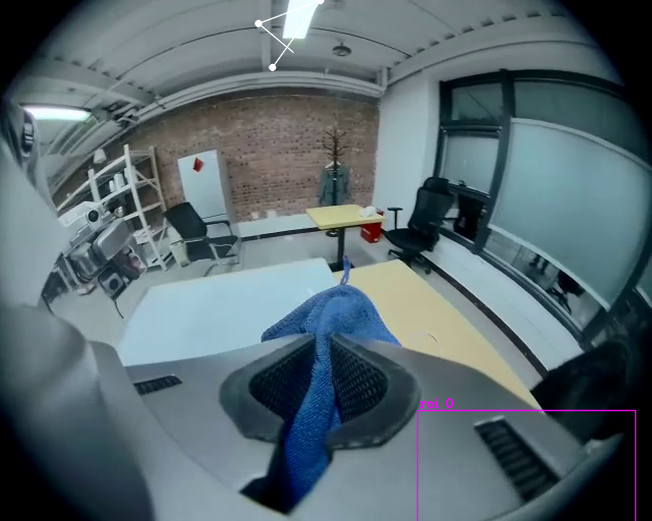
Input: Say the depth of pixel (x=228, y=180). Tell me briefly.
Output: Looks like 2.10m.
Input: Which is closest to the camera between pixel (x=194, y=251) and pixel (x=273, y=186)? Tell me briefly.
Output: pixel (x=194, y=251)
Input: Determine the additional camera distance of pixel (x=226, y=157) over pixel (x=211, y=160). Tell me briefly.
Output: Something like 0.48m.
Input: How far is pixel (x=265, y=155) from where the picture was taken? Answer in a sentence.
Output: Pixel (x=265, y=155) sits about 2.11m away.
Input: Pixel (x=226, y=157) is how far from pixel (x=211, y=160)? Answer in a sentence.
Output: It comes to 0.63m.
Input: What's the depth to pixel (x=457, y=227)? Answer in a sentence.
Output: It's 1.77m away.
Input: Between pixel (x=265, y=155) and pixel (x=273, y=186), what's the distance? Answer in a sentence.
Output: That's roughly 0.53m.
